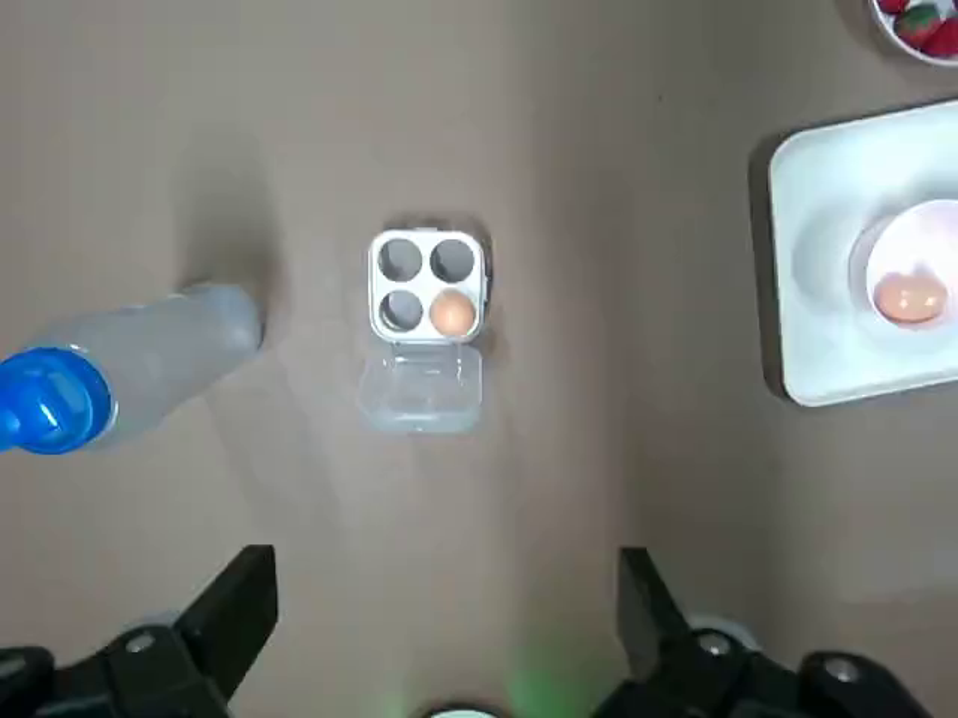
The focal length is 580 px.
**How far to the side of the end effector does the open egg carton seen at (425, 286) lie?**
left 0.049 m

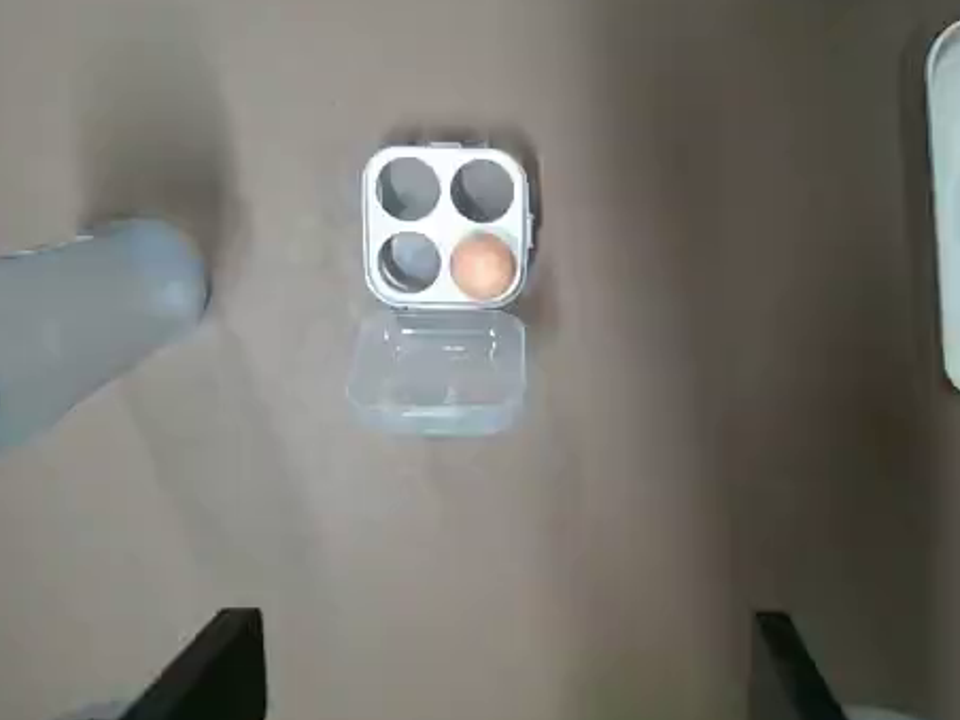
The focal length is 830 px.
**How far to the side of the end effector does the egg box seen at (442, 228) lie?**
left 0.071 m

